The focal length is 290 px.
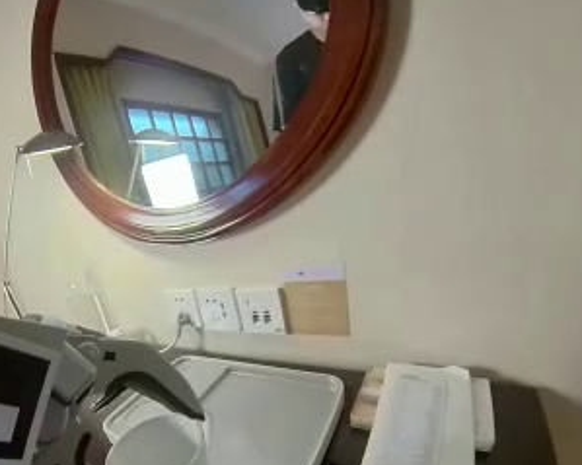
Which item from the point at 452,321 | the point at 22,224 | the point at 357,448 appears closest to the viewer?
the point at 357,448

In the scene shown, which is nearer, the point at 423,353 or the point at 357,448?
the point at 357,448

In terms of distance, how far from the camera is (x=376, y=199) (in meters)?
0.42

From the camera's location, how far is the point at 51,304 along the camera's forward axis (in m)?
0.84

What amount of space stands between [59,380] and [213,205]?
0.41 metres

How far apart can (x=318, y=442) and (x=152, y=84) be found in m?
0.61

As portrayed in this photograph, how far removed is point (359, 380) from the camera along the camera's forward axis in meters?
0.43

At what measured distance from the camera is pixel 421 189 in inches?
15.75

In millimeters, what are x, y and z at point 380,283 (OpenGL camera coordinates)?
(130, -68, -438)

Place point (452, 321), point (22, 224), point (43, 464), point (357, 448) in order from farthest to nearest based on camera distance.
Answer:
point (22, 224) → point (452, 321) → point (357, 448) → point (43, 464)

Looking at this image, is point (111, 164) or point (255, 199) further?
point (111, 164)

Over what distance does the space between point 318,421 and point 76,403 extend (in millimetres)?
315

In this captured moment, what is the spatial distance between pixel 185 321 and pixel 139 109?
44.4cm

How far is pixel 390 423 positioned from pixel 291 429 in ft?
0.40

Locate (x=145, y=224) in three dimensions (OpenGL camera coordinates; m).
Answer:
(-0.285, 0.028, -0.548)

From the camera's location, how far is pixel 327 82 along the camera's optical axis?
393mm

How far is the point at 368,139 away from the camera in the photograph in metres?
0.41

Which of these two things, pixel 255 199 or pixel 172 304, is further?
pixel 172 304

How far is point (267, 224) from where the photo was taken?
486 mm

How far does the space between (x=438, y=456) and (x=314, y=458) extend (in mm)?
135

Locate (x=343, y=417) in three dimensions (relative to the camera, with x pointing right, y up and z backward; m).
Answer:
(0.085, -0.235, -0.351)

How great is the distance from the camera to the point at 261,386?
1.363 ft

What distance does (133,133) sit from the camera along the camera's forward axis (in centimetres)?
53.2
